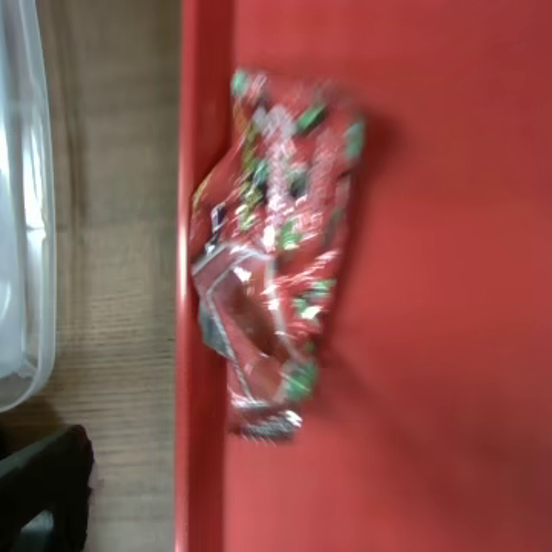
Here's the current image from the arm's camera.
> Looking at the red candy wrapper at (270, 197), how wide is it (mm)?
52 millimetres
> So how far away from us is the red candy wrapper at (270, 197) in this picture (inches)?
6.8 inches
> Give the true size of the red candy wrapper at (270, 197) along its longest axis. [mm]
135 millimetres
